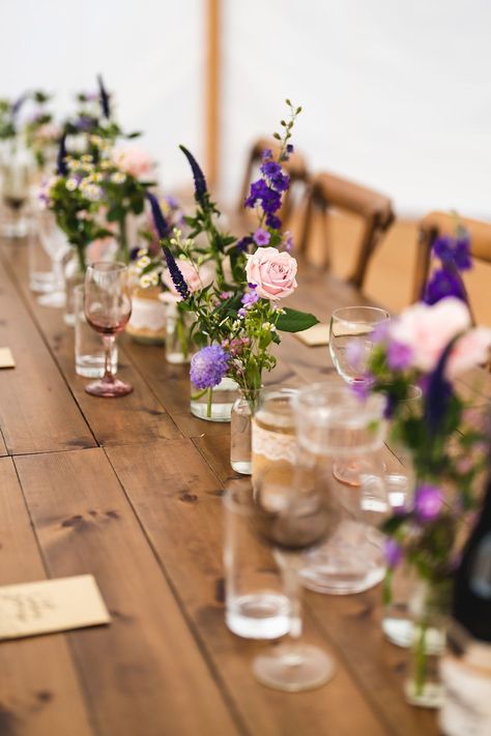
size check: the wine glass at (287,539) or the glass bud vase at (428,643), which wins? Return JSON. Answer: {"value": "wine glass"}
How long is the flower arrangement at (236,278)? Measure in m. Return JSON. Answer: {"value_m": 0.4}
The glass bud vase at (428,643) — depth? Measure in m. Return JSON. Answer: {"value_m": 1.4}
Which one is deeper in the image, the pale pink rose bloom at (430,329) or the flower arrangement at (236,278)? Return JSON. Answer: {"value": "flower arrangement"}
